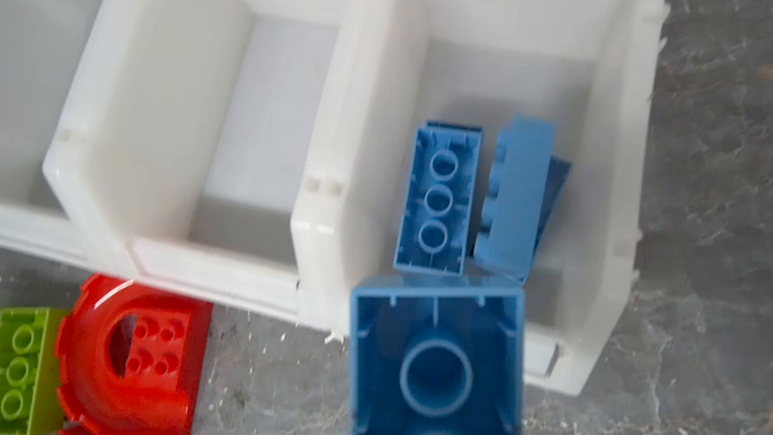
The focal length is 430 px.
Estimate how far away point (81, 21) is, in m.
0.29
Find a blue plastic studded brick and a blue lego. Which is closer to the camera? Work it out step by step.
Blue plastic studded brick: at (457, 403), depth ~ 7.4 cm
Blue lego: at (512, 208), depth ~ 18.3 cm
Depths: 7.4 < 18.3
Answer: blue plastic studded brick
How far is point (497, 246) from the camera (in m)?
0.18
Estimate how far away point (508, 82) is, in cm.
25.0
